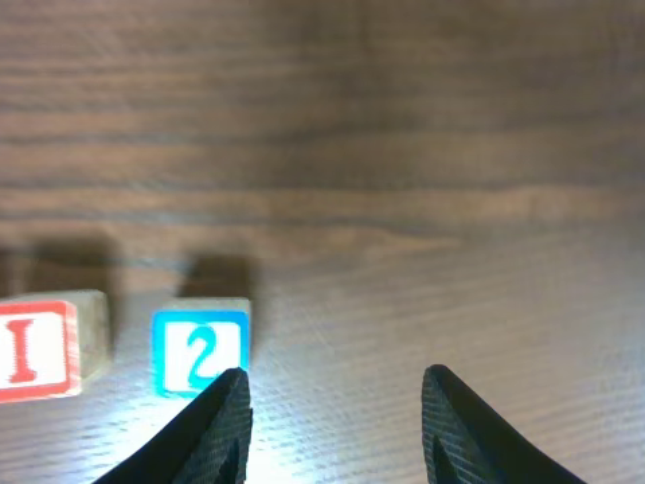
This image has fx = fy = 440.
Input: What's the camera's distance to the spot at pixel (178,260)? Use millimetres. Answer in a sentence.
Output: The camera sees the spot at pixel (178,260) at a depth of 170 mm.
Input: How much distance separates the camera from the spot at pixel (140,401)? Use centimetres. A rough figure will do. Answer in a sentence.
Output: The distance between the lens and the spot at pixel (140,401) is 17 cm.
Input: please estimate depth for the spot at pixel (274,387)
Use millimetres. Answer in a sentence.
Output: Looking through the camera, the spot at pixel (274,387) is about 175 mm away.
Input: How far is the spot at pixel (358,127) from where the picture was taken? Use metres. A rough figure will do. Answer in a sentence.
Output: The spot at pixel (358,127) lies at roughly 0.18 m from the camera.
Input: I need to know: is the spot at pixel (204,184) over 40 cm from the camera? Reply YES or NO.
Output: NO
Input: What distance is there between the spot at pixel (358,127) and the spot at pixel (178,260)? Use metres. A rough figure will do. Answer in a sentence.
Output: The segment joining the spot at pixel (358,127) and the spot at pixel (178,260) has a length of 0.09 m.
